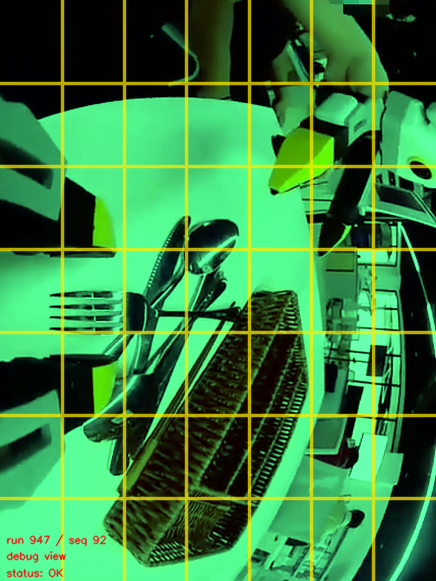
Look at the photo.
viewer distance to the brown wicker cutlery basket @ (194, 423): 6.9 inches
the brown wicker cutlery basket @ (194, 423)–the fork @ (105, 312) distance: 4.8 inches
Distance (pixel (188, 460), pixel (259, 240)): 11.0 inches
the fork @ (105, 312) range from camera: 4.9 inches
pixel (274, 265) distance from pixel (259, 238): 2.6 inches
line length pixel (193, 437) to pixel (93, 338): 4.5 inches
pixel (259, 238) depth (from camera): 12.7 inches
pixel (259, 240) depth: 12.7 inches
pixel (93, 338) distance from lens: 5.1 inches
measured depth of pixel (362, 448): 73.4 inches
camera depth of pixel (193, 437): 6.5 inches
